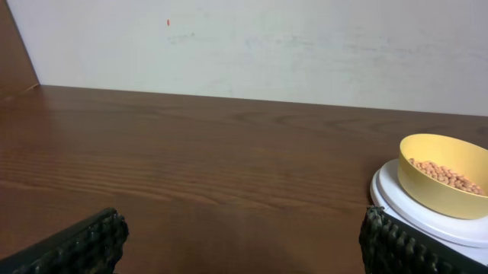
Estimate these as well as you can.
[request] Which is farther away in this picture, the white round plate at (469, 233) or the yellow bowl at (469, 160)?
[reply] yellow bowl
